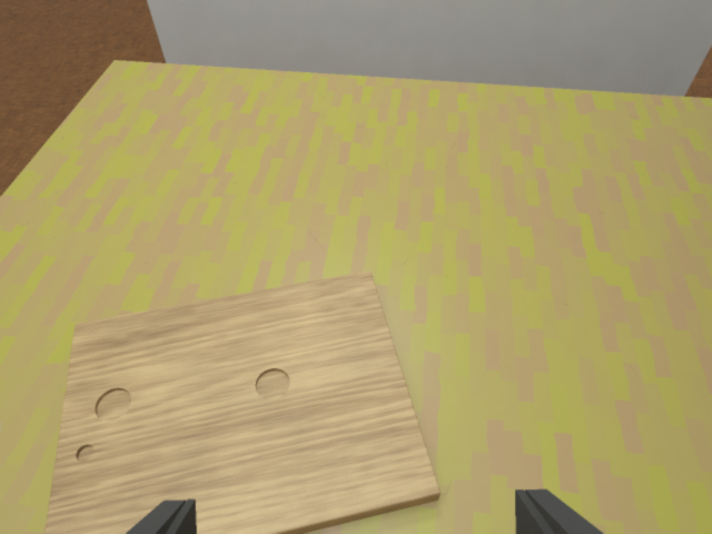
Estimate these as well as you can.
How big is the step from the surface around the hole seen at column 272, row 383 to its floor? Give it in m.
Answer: 0.003 metres
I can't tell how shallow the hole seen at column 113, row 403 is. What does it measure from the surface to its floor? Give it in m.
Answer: 0.003 metres
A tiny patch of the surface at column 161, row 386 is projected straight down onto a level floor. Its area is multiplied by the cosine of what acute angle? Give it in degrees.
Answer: 0 deg
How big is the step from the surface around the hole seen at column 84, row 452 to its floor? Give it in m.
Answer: 0.003 metres
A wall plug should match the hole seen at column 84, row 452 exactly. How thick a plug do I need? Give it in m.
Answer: 0.009 metres
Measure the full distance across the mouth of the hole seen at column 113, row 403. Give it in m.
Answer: 0.020 metres
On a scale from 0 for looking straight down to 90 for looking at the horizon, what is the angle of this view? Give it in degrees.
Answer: 40 deg
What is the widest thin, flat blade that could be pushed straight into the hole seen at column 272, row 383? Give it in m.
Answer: 0.020 metres
